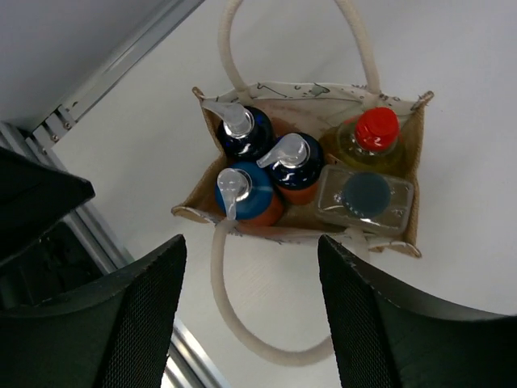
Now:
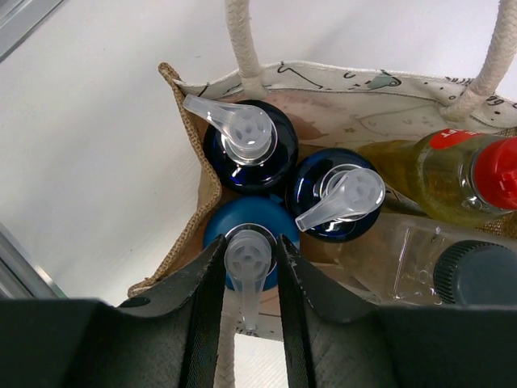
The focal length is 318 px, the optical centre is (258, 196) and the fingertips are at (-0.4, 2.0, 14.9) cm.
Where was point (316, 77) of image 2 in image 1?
[280, 90]
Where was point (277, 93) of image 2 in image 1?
[263, 102]
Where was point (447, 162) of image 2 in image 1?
[348, 131]
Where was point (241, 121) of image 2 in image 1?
[231, 112]
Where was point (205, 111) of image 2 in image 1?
[214, 108]
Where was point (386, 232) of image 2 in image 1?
[320, 177]
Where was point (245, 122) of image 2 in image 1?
[233, 112]
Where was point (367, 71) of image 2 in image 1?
[306, 84]
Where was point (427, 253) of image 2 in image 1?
[338, 182]
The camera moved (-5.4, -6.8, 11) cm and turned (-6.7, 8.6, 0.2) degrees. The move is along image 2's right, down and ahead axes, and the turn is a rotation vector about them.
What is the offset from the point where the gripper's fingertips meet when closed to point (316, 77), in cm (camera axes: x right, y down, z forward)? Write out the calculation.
Same point in image 1: (280, 90)
Lens distortion: small
Without the rotation = (280, 90) rotated by (6.7, -8.6, -0.2) degrees = (232, 47)
Disparity in x = 232 − 316 = -84 px
Pixels from centre = 232 − 258 = -26 px
Depth = (focal length × move right − pixels from centre × move ahead) ÷ disparity = (318 × (-5.4) − (-26) × 11) ÷ (-84) = (-1717.2 − (-286)) ÷ (-84) = -1431.2 ÷ (-84) = 17.0 cm
Right of the camera = (x − centre x) × depth ÷ focal length = (316 − 258) × 17.0 ÷ 318 = 3.1 cm
Down from the camera = (y − centre y) × depth ÷ focal length = (77 − 196) × 17.0 ÷ 318 = -6.4 cm
Offset = (right, down, depth) − fingertips = (3.1, -6.4, 17.0) − (-0.4, 2.0, 14.9) = (3.5, -8.4, 2.1) cm
If I closed now, would that point be between the fingertips? no
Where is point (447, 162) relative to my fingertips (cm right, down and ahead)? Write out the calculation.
Same point in image 1: (348, 131)
Lens distortion: small
Without the rotation = (348, 131) rotated by (6.7, -8.6, -0.2) degrees = (300, 93)
Disparity in x = 300 − 447 = -147 px
Pixels from centre = 300 − 258 = 42 px
Depth = (focal length × move right − pixels from centre × move ahead) ÷ disparity = (318 × (-5.4) − 42 × 11) ÷ (-147) = (-1717.2 − 462) ÷ (-147) = -2179.2 ÷ (-147) = 14.8 cm
Right of the camera = (x − centre x) × depth ÷ focal length = (447 − 258) × 14.8 ÷ 318 = 8.8 cm
Down from the camera = (y − centre y) × depth ÷ focal length = (162 − 196) × 14.8 ÷ 318 = -1.6 cm
Offset = (right, down, depth) − fingertips = (8.8, -1.6, 14.8) − (-0.4, 2.0, 14.9) = (9.2, -3.6, -0.1) cm
If I closed now, would that point be between the fingertips? no
